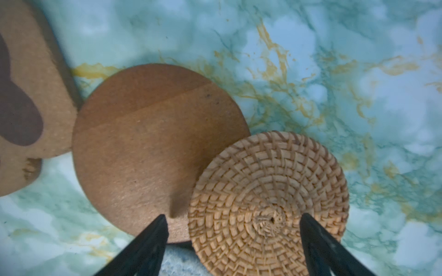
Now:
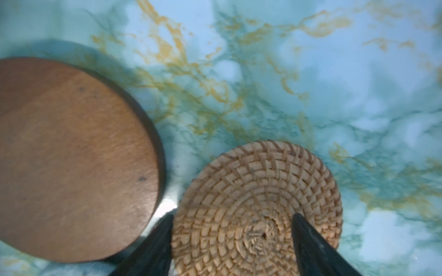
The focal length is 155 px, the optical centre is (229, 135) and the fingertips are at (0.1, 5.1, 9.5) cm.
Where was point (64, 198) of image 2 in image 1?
[168, 184]
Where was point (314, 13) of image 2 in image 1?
[392, 56]
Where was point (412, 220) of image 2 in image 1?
[440, 232]
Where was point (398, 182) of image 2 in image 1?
[433, 199]
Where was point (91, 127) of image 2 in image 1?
[208, 127]
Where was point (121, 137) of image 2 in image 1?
[230, 138]
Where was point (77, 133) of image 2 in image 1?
[195, 131]
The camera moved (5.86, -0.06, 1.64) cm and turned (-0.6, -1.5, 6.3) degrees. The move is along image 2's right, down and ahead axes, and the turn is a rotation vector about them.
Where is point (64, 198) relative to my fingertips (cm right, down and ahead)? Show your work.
In image 1: (168, 184)
Lens distortion: small
With the camera's turn undone = (168, 184) rotated by (0.6, 1.5, -6.3) degrees = (178, 188)
Disparity in x = 178 - 64 = 114 px
Pixels from centre = 178 - 229 = -51 px
Depth = (focal length * move right - pixels from centre * move ahead) / disparity = (155 * 5.86 - (-51) * 1.64) / 114 = (908.3 - (-83.64)) / 114 = 991.94 / 114 = 8.7 cm
Right of the camera ~ -9.3 cm
Down from the camera ~ 3.3 cm
Offset = (right, down, depth) - fingertips = (-9.3, 3.3, 8.7) - (0.1, 5.1, 9.5) = (-9.4, -1.8, -0.8) cm
Would the fingertips close on that exact spot? no
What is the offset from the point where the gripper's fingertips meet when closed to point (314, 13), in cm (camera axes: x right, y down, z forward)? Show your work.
In image 1: (392, 56)
Lens distortion: small
With the camera's turn undone = (392, 56) rotated by (0.6, 1.5, -6.3) degrees = (392, 33)
Disparity in x = 392 - 314 = 78 px
Pixels from centre = 392 - 229 = 163 px
Depth = (focal length * move right - pixels from centre * move ahead) / disparity = (155 * 5.86 - 163 * 1.64) / 78 = (908.3 - 267.32) / 78 = 640.98 / 78 = 8.2 cm
Right of the camera ~ 4.5 cm
Down from the camera ~ -6.0 cm
Offset = (right, down, depth) - fingertips = (4.5, -6.0, 8.2) - (0.1, 5.1, 9.5) = (4.4, -11.1, -1.3) cm
Would the fingertips close on that exact spot? no
